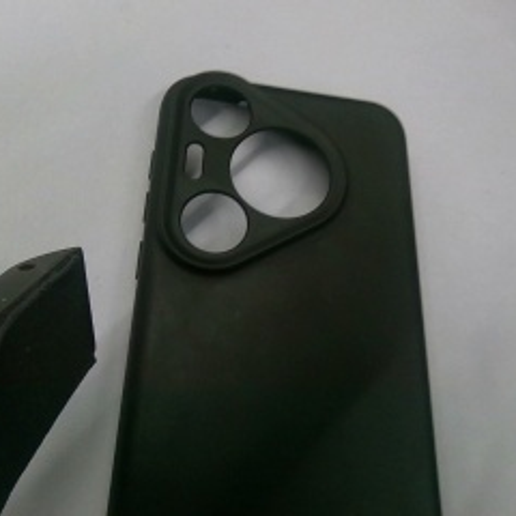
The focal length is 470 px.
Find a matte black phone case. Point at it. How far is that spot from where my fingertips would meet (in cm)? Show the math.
Where the fingertips would meet: at (310, 266), depth ≈ 11.2 cm
Matte black phone case: at (276, 424), depth ≈ 11.2 cm
Ahead = object depth − fingertip depth = 11.2 − 11.2 = 0.0 cm
Right of the fingertips ≈ -0.8 cm
Down from the fingertips ≈ 3.8 cm
Distance = √(ahead² + right² + down²) = √(0.0² + (-0.8)² + 3.8²) = 3.9 cm
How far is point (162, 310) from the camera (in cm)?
11.6
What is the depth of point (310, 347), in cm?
12.0
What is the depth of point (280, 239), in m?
0.126
